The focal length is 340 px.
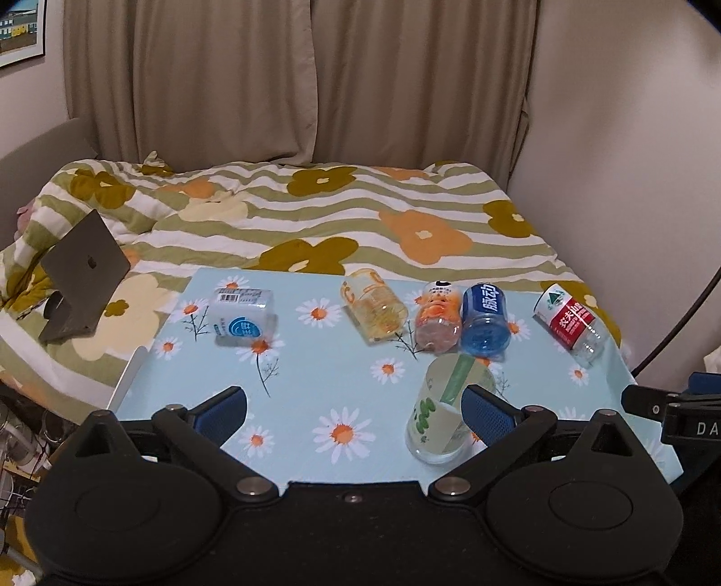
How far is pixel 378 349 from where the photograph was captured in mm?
416

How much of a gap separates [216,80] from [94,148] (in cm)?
76.5

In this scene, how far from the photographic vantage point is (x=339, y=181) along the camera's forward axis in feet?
3.831

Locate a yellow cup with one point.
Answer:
(374, 309)

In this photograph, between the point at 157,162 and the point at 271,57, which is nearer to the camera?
the point at 271,57

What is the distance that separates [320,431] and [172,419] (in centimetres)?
26.3

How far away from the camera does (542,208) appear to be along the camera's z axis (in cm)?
119.6

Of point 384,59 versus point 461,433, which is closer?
point 461,433

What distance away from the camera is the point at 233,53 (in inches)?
40.08

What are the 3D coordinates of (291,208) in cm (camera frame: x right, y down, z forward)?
(-20.7, -34.6, 106.9)

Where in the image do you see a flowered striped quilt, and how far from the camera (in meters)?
(316, 217), 1.002 meters

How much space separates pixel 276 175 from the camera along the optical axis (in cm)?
123.2

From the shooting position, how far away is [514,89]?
113.5cm

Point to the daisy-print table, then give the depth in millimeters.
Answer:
[316, 379], 378 millimeters

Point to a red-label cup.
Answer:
[570,322]

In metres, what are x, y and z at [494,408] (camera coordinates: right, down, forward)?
(0.052, 0.035, 0.112)

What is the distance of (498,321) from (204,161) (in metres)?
1.527

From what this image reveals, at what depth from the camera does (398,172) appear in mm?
1342

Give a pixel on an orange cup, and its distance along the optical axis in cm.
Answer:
(437, 316), 38.7 cm

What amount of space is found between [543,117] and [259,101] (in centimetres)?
120.0

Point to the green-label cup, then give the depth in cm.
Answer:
(444,410), 24.8 cm

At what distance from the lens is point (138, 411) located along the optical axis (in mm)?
302

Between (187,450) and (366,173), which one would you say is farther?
(366,173)
